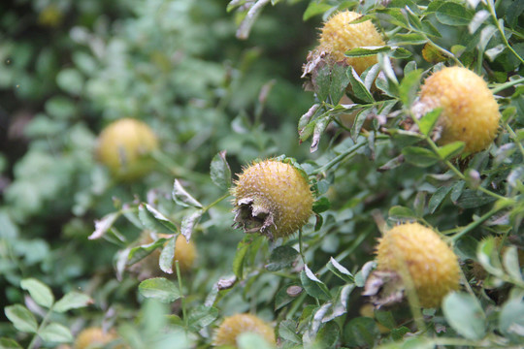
Tell me how far into the scene the spiny yellow fruit located at column 462, row 108 sits, measured from the camera. A rough figure will do. Answer: 31 cm
Measure the spiny yellow fruit located at column 462, row 108 for me, longest side. A rough figure will do. Answer: 4 cm
From where this photo was taken, how far away is the green stem located at column 453, row 167? A rough figure will do. Answer: 31 cm
